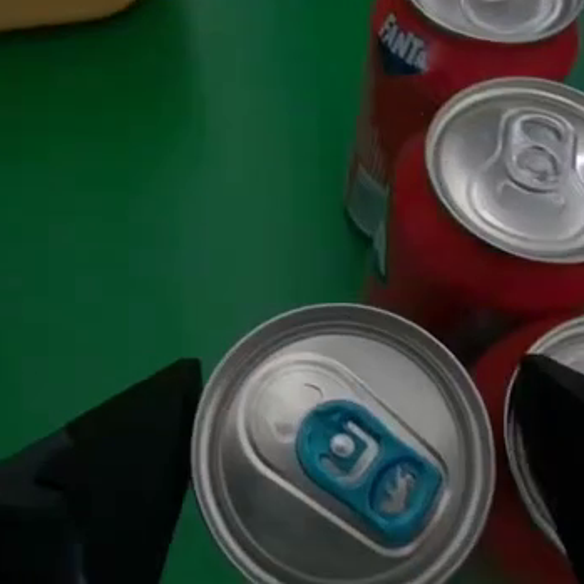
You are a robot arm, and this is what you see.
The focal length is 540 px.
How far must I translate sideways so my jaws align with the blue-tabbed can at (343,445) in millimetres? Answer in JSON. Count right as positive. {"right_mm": -3}
